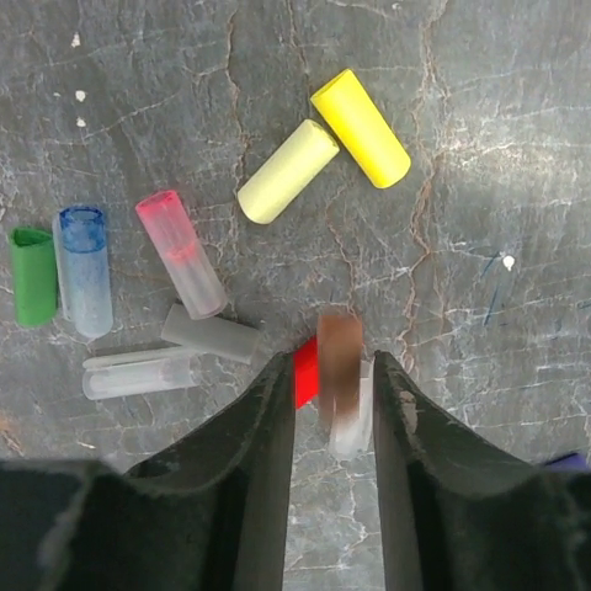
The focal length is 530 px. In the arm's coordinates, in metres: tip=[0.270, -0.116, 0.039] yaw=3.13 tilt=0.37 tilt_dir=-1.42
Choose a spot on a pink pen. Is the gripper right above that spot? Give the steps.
Pink pen: pixel (160, 209)
Where the gripper would land: (340, 308)
Error right in the picture ~ -0.049 m
Error up in the picture ~ 0.037 m
Picture right, in the arm's axes = (cos(yaw), sin(yaw)) = (cos(3.13), sin(3.13)) = (-1.000, 0.012)
Picture up, in the arm's axes = (-sin(yaw), cos(yaw)) = (-0.012, -1.000)
Move = error right * picture right + error up * picture up = -0.049 * (-1.000, 0.012) + 0.037 * (-0.012, -1.000) = (0.049, -0.038) m
Target = tip + move = (0.270, -0.116) + (0.049, -0.038) = (0.319, -0.154) m
Length of the move = sqrt(0.049**2 + (-0.038)**2) = 0.062 m
Lined up (within 0.02 m)? 0.062 >= 0.02, so no
